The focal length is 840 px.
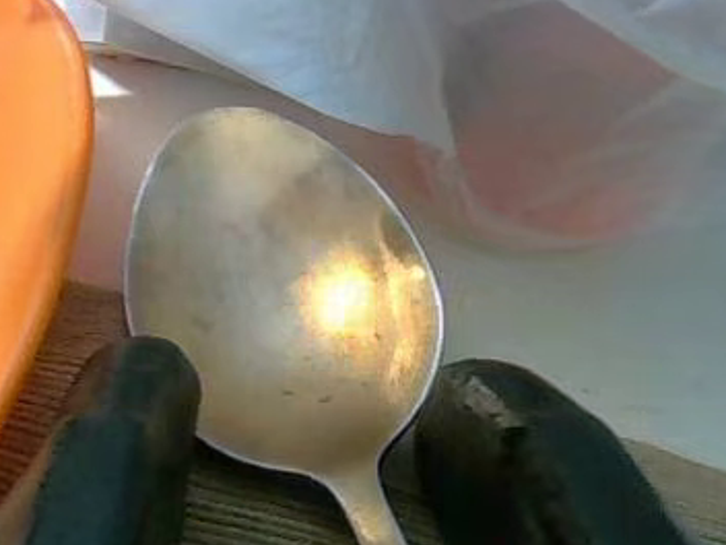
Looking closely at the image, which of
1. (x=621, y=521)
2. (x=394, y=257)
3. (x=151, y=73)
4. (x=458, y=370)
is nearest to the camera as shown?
(x=621, y=521)

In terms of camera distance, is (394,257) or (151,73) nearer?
(394,257)

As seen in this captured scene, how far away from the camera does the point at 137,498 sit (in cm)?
6.7

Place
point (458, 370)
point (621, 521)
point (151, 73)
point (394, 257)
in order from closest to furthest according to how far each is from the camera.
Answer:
point (621, 521) < point (458, 370) < point (394, 257) < point (151, 73)

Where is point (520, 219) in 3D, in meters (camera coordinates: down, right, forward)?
(-0.008, 0.024, 0.134)

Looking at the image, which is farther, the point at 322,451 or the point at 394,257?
the point at 394,257

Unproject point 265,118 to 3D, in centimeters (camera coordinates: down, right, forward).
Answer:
(-2.4, -1.6, 13.1)

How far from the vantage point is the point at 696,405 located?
12.3 cm

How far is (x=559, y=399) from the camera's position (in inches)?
3.49

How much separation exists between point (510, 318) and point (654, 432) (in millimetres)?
24

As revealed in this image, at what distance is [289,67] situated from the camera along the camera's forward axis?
10.7 centimetres

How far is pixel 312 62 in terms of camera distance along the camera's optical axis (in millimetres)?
108

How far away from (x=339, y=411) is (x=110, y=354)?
3.1cm

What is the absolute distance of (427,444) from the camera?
0.331 ft

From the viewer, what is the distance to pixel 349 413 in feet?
0.356

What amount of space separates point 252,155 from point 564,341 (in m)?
0.053

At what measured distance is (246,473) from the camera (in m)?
0.102

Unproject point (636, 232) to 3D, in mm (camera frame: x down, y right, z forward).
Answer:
(-6, 44, 143)

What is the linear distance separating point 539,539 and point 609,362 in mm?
58

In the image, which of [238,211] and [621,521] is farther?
[238,211]

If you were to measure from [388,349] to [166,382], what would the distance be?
0.037m

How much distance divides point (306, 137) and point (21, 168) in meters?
0.044

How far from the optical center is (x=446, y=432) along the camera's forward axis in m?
0.095
